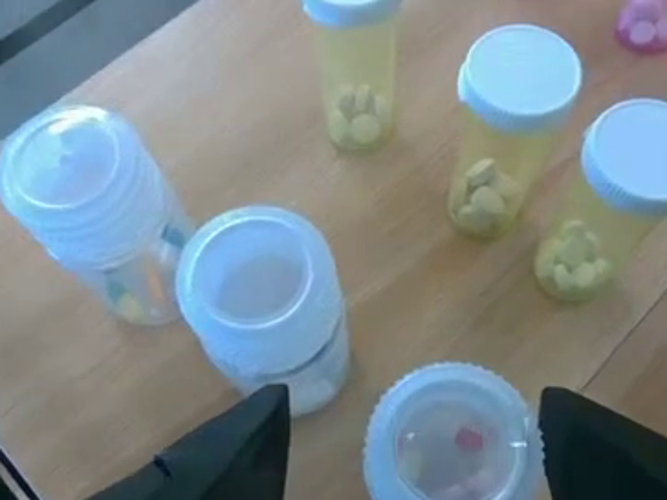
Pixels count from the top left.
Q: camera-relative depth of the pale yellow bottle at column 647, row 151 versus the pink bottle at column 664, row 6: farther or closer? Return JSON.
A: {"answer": "closer"}
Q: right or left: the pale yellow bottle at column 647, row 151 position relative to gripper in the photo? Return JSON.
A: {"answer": "right"}
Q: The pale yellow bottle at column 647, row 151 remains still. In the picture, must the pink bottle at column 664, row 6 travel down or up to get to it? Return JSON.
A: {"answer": "down"}
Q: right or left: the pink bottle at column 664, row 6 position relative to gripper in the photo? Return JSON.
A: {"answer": "right"}
